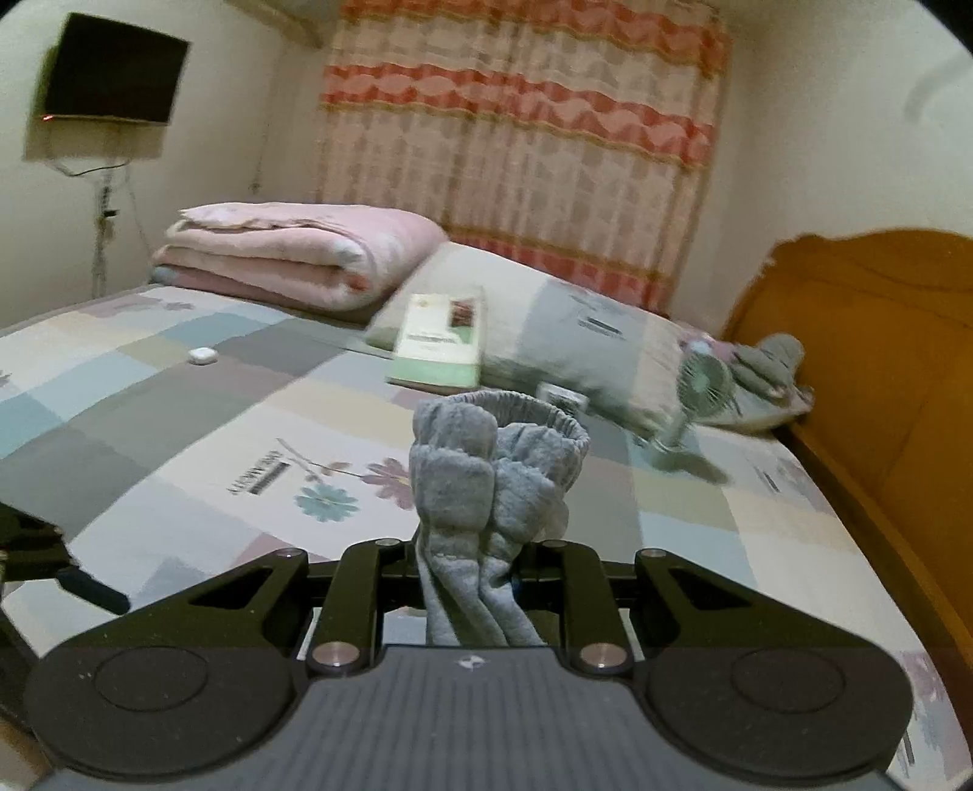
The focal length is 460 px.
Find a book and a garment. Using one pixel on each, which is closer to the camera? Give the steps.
Book: pixel (437, 355), depth: about 85.5 cm
Garment: pixel (508, 446), depth: about 11.7 cm
Compare the depths: 11.7 < 85.5
Closer to the camera: garment
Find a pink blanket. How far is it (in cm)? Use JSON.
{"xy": [332, 259], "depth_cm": 101.0}
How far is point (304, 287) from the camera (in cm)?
107.5
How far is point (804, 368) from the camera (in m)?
0.980
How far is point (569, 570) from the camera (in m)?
0.086
